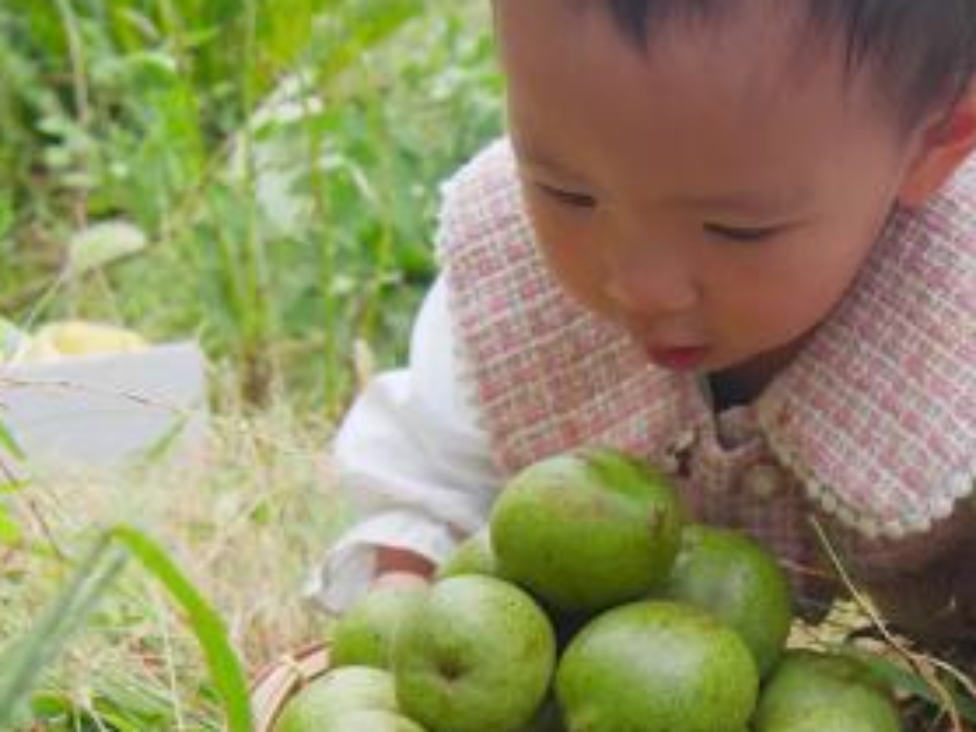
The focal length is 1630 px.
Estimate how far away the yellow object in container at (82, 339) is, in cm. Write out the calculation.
Edge pixels: (29, 349), (150, 342)
True size ~ 6.1 cm
Apparent size = sqrt((150 - 29)**2 + (349 - 342)**2) = 121 px
Distance from the camera = focal length * true size / apparent size = 1630 * 6.1 / 121 = 82.2 cm
